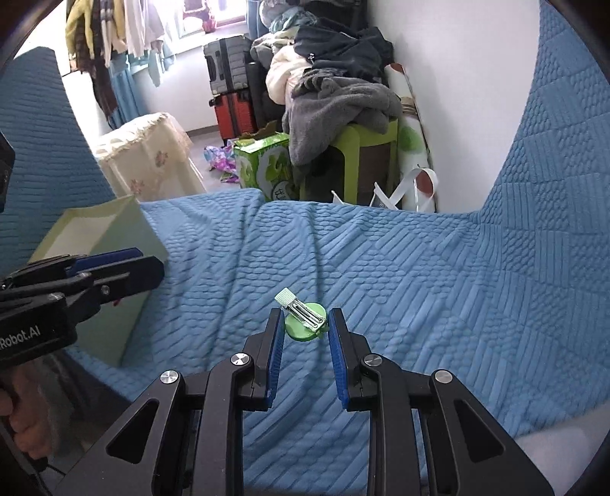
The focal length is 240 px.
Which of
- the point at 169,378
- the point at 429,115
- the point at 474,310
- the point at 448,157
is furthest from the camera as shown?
the point at 429,115

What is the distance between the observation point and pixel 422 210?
0.571 meters

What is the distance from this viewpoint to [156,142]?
21.87 inches

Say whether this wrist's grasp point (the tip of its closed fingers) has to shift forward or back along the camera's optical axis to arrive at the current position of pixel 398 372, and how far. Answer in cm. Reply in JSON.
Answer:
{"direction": "back", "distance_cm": 6.1}

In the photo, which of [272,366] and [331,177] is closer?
[272,366]

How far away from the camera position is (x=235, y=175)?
1.203 m

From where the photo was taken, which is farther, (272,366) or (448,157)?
(448,157)

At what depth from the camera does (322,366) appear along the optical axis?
7.55 inches

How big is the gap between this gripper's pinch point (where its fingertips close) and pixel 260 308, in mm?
114

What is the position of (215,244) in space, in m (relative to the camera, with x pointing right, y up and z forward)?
(-0.116, 0.014, 0.297)

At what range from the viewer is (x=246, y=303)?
0.775ft

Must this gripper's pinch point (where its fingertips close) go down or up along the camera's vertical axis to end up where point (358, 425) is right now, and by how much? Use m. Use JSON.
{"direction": "down", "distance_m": 0.106}

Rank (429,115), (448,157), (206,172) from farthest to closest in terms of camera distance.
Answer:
(206,172) > (429,115) > (448,157)

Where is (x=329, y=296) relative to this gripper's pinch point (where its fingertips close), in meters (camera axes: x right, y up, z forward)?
(0.027, -0.007, 0.111)

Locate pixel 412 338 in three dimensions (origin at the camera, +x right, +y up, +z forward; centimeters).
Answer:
(10.9, -8.3, 20.3)

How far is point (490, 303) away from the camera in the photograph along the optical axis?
8.57 inches

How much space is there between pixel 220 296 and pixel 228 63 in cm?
146.5

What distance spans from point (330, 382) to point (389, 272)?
14.0 cm

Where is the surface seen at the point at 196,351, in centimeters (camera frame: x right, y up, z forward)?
(-10.5, -9.6, 20.1)

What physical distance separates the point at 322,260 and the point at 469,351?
199 mm

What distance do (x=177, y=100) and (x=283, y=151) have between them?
184.5 cm

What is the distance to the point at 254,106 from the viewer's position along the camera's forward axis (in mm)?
1179

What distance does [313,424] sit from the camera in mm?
156

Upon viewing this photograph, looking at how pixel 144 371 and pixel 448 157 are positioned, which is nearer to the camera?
pixel 144 371

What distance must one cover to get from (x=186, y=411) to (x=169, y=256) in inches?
11.03

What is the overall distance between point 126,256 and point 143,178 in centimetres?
55.9

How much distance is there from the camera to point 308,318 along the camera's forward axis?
11.8 centimetres
